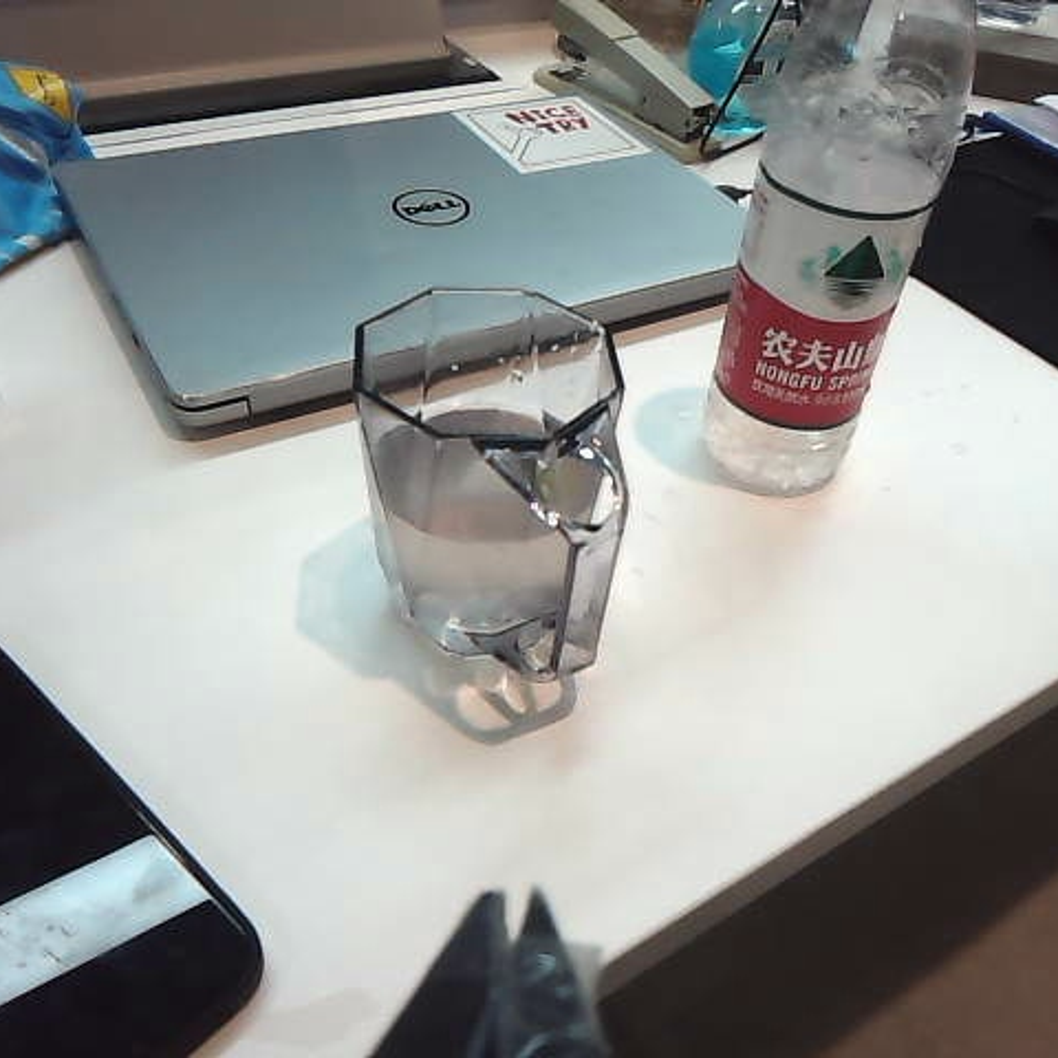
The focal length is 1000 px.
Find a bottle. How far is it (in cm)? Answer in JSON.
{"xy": [878, 76], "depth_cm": 30.6}
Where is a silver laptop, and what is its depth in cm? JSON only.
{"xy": [245, 254], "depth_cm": 47.2}
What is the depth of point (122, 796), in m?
0.280
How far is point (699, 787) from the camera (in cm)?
31.3
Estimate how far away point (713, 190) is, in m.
0.572
